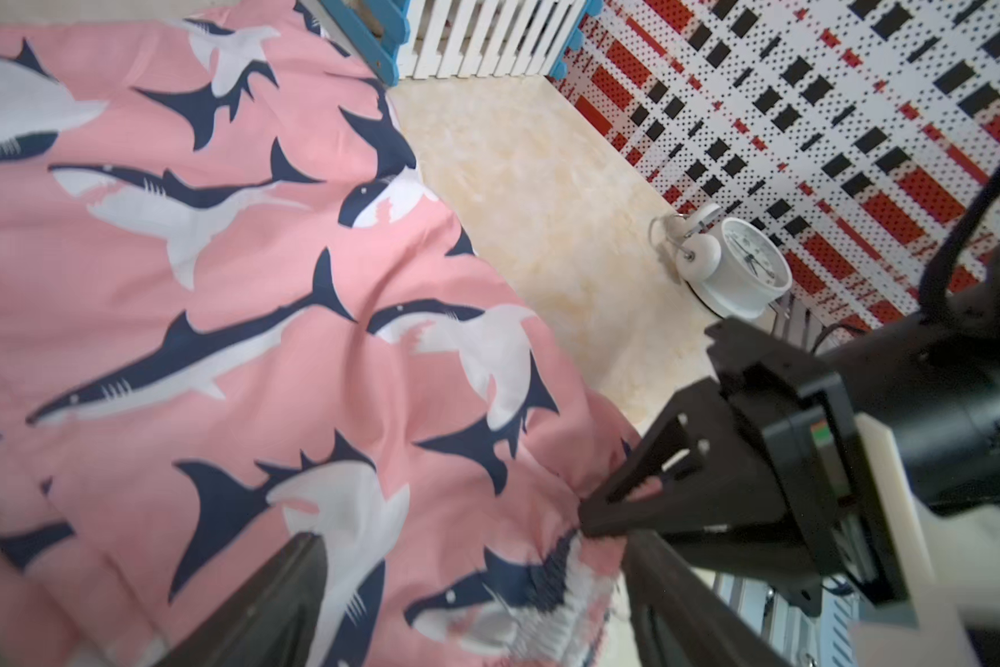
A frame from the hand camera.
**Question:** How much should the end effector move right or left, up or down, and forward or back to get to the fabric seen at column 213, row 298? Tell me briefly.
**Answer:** Shift 14.0 centimeters to the left, 1.1 centimeters up and 13.6 centimeters forward.

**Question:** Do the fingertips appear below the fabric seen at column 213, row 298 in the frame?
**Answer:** Yes.

